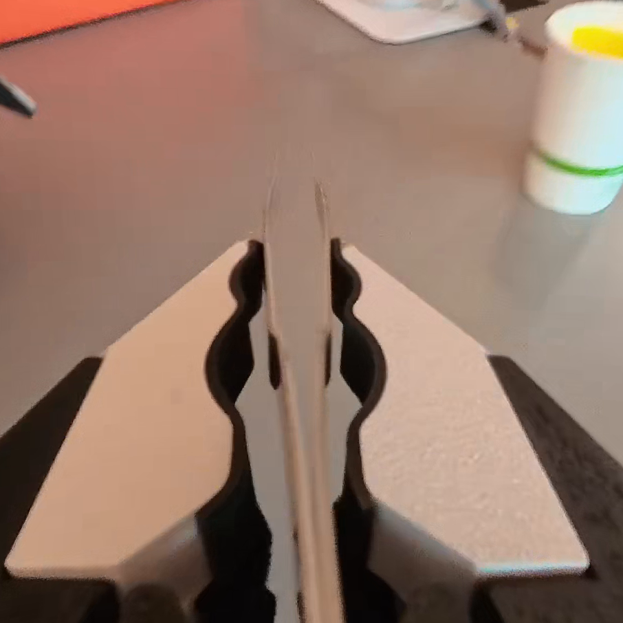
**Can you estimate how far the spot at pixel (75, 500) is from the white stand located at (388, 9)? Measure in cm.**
Best guess: 68.6 centimeters.

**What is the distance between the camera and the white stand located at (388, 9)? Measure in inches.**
Maybe 25.0 inches.

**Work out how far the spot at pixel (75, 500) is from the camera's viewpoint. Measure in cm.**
Somewhere near 7.1 centimeters.

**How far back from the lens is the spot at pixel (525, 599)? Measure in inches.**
Approximately 2.4 inches.

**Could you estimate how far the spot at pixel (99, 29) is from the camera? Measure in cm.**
I'd estimate 61.7 centimeters.

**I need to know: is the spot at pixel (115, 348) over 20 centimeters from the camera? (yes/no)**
No

